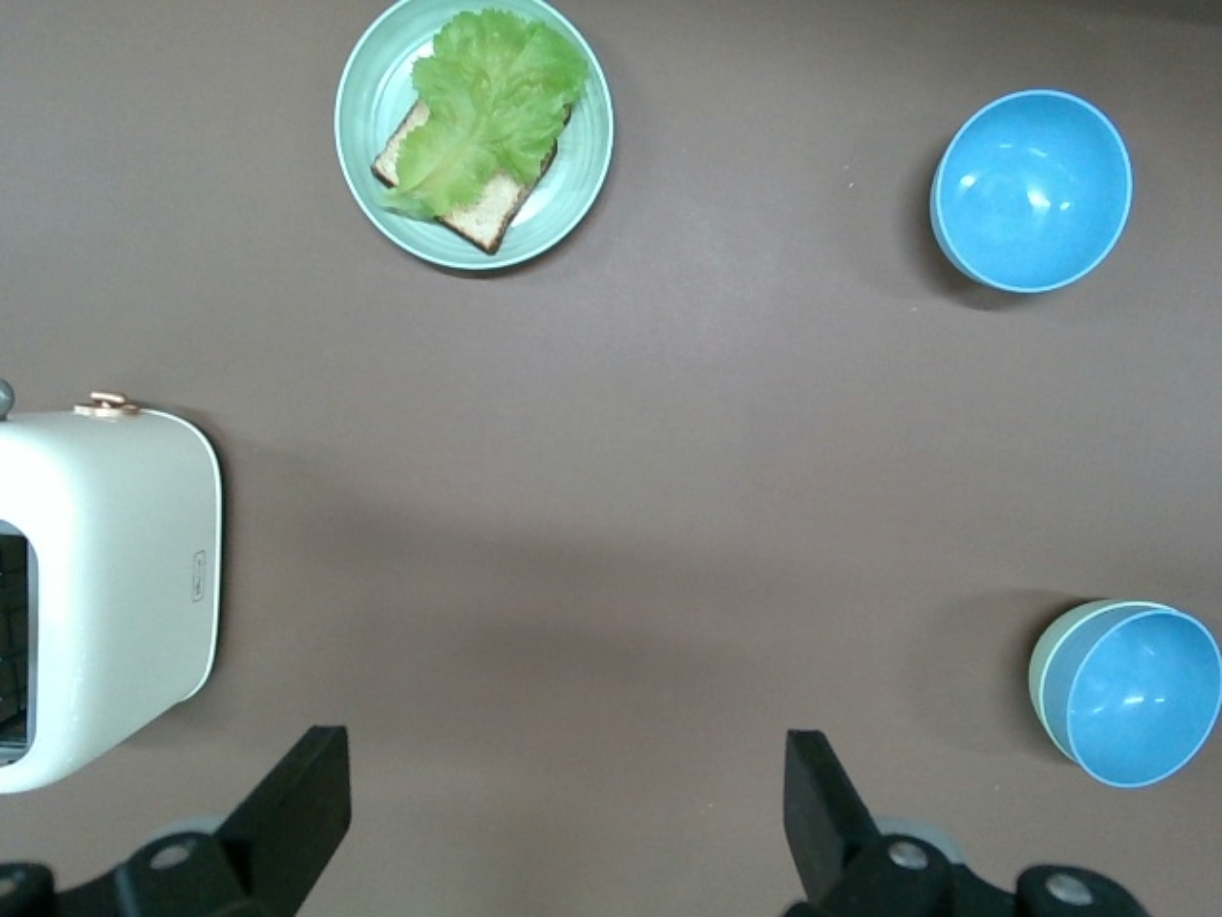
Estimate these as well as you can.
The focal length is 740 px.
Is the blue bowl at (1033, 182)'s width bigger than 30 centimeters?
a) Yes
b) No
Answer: b)
